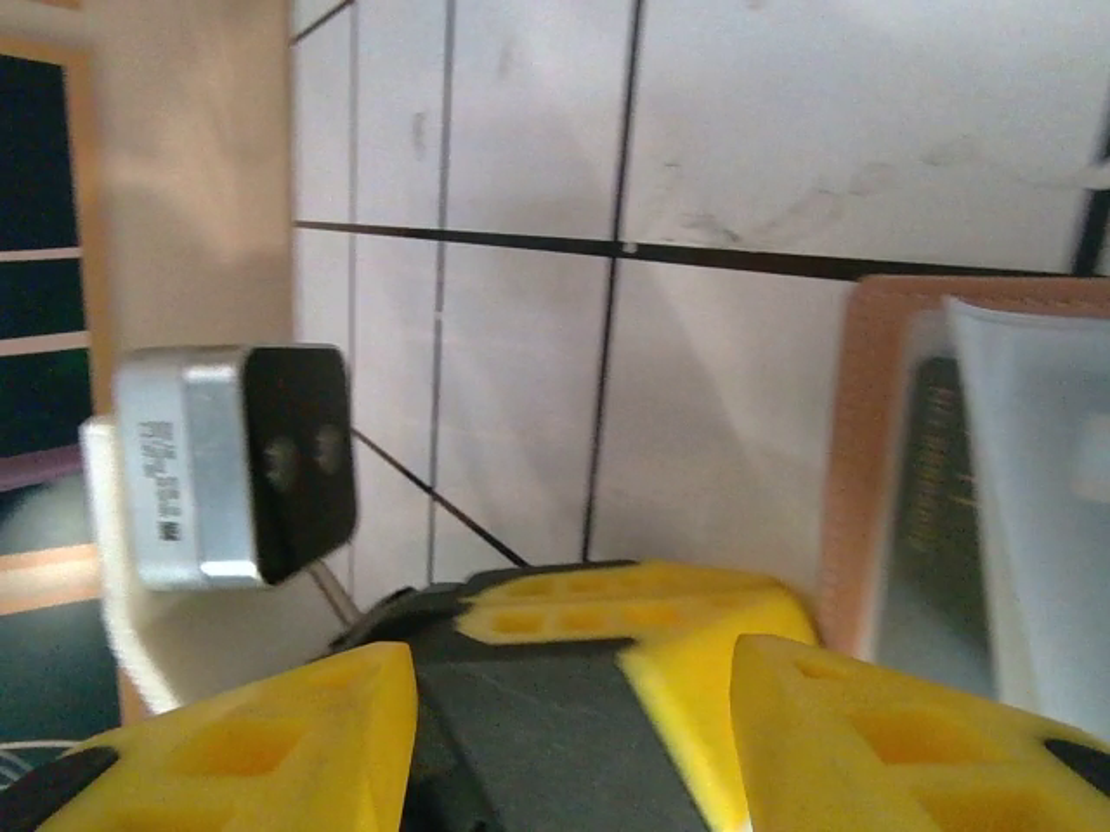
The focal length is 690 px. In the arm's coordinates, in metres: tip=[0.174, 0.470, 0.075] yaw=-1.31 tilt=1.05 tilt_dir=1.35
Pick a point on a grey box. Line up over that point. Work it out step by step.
Grey box: at (243, 460)
Spot straight below the gripper: (844, 597)
Offset right in the picture: about -0.045 m
Offset up in the picture: about 0.029 m
Picture right, in the arm's axes = (cos(yaw), sin(yaw)) = (cos(-1.31), sin(-1.31)) = (0.258, -0.966)
Picture up, in the arm's axes = (-sin(yaw), cos(yaw)) = (0.966, 0.258)
Move = offset right * picture right + offset up * picture up = -0.045 * (0.258, -0.966) + 0.029 * (0.966, 0.258) = (0.016, 0.051) m
New position = tip + move = (0.174, 0.470) + (0.016, 0.051) = (0.190, 0.521) m
Distance to move = sqrt(0.016^2 + 0.051^2) = 0.053 m
Lined up to begin with (within 0.02 m)? 0.053 >= 0.02, so no
